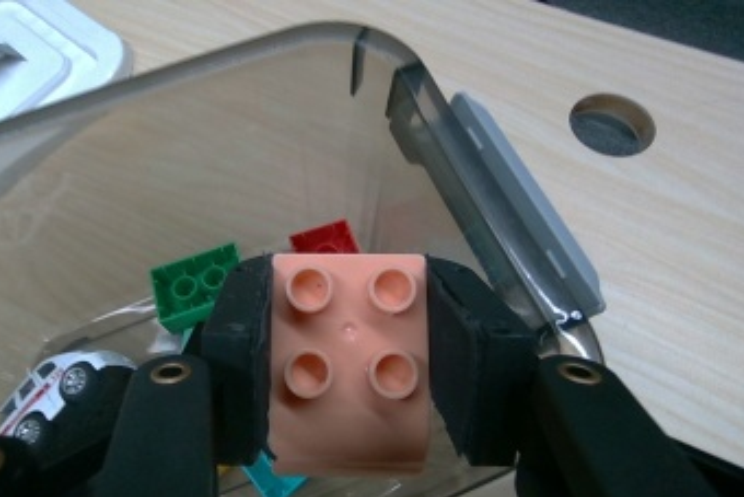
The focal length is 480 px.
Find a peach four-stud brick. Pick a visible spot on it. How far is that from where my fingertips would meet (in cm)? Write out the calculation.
Where the fingertips would meet: pixel (343, 290), depth ≈ 11.2 cm
Peach four-stud brick: pixel (346, 362), depth ≈ 9.7 cm
Ahead = object depth − fingertip depth = 9.7 − 11.2 = -1.5 cm
Right of the fingertips ≈ 0.0 cm
Down from the fingertips ≈ 1.4 cm
Straight-line distance = √(ahead² + right² + down²) = √((-1.5)² + 0.0² + 1.4²) = 2.1 cm
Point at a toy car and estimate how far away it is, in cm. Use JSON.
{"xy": [53, 393], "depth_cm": 20.9}
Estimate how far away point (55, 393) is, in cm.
20.9
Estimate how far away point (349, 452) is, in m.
0.09
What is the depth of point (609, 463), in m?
0.05
